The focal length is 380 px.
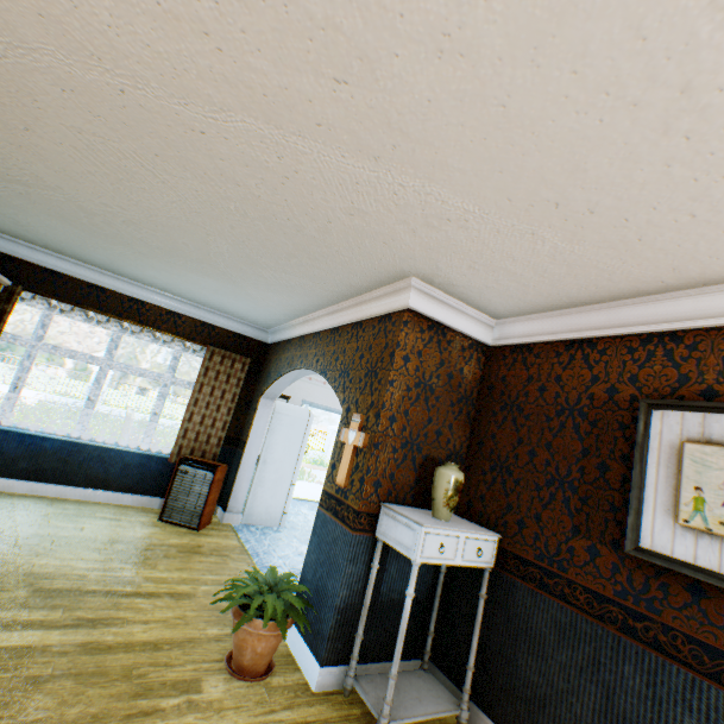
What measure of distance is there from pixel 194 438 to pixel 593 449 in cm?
551

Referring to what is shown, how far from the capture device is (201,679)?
2.64 metres

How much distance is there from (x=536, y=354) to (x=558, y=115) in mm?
2186

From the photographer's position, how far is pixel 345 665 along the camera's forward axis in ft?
9.62

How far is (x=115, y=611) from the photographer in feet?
10.3

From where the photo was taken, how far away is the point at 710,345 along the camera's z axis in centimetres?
229

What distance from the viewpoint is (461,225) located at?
229 centimetres

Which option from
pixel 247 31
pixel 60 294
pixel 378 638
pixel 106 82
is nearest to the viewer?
pixel 247 31

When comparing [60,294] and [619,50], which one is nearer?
[619,50]

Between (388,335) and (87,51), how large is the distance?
2574 millimetres

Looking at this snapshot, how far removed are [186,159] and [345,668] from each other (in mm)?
3750

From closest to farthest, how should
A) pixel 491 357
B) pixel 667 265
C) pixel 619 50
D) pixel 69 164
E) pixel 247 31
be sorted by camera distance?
pixel 619 50, pixel 247 31, pixel 667 265, pixel 69 164, pixel 491 357

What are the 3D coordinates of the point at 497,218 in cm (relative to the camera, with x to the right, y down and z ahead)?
(77, -82, 214)

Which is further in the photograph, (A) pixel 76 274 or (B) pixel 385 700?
(A) pixel 76 274

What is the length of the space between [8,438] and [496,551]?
610 cm

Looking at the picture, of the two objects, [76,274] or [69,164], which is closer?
[69,164]

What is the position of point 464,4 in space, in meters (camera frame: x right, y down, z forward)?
(0.32, -1.12, 1.16)

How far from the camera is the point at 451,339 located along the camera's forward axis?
359 cm

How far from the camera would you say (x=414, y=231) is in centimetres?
249

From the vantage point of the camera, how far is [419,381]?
338cm

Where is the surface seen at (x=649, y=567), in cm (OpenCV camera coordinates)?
(167, 119, 223)

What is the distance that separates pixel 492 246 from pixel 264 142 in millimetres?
1493

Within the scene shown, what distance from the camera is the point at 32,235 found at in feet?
15.6
